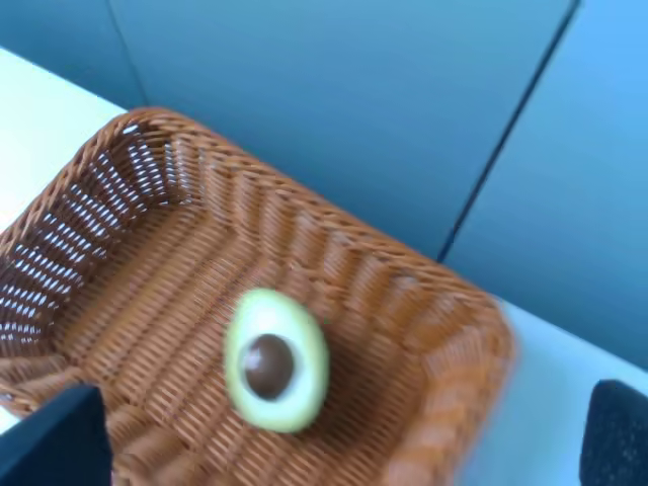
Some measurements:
**Question:** Find the basket. Give the pixel, then the depth in inches.
**Answer:** (425,304), 16 in

**Question:** Locate an avocado with one point.
**Answer:** (275,358)

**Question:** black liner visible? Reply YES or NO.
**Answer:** NO.

